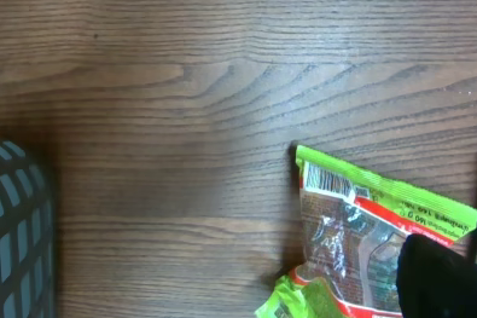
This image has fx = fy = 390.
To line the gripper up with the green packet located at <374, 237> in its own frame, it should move 13.3 centimeters right and 12.4 centimeters down.
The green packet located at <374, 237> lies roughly 22.9 centimeters from the fingertips.
